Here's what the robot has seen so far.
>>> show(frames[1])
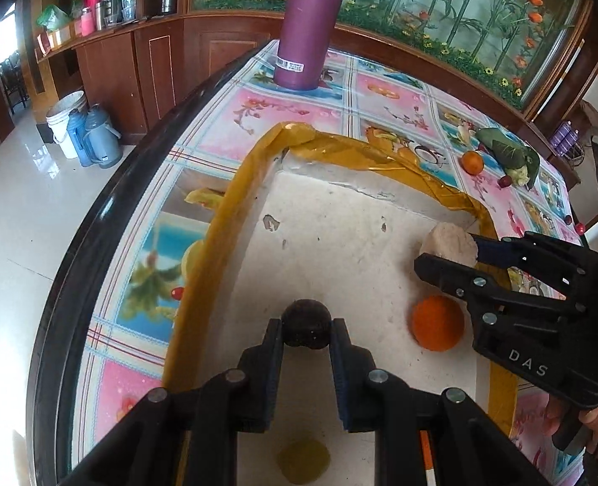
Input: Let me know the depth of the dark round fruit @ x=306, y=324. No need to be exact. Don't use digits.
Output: one hundred twelve millimetres
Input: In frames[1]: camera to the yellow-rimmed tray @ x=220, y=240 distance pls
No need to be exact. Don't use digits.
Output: one hundred ten millimetres
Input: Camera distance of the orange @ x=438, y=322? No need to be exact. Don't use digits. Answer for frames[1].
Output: one hundred twenty-eight millimetres
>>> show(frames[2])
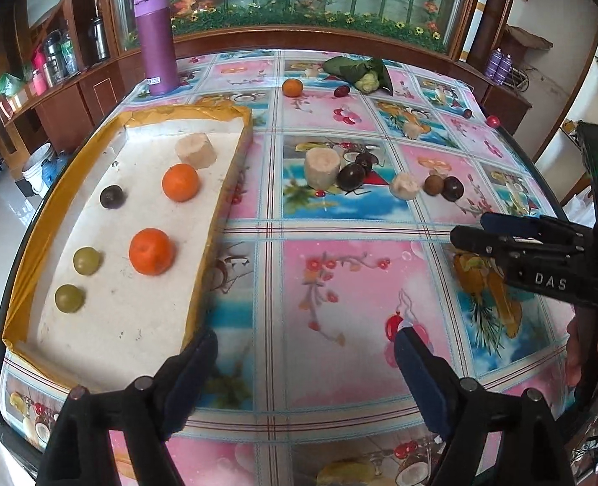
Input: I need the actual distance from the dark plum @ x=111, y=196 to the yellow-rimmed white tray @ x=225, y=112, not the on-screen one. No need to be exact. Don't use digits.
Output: one hundred fifty-two millimetres
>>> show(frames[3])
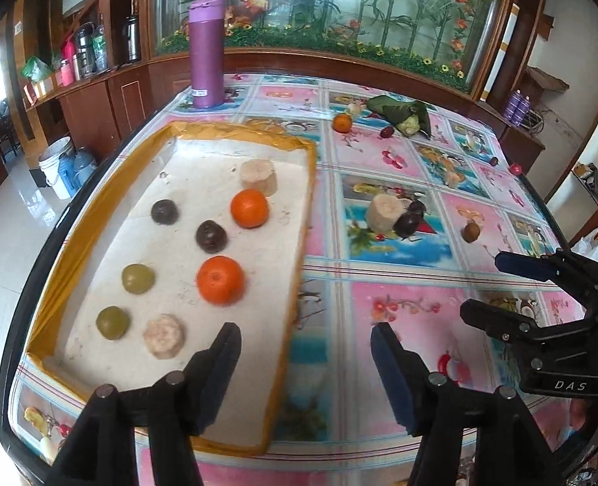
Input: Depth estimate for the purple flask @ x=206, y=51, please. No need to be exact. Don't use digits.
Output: three hundred twenty-six millimetres
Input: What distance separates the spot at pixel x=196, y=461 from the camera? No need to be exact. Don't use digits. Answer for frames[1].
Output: thirty-eight millimetres
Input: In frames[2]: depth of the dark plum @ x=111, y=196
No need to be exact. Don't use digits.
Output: two hundred two millimetres
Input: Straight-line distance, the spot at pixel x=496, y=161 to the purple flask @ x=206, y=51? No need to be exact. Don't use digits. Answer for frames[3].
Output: six hundred six millimetres
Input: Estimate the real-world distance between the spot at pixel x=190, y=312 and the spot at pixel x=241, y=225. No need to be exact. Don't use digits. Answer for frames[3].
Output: eighty-seven millimetres
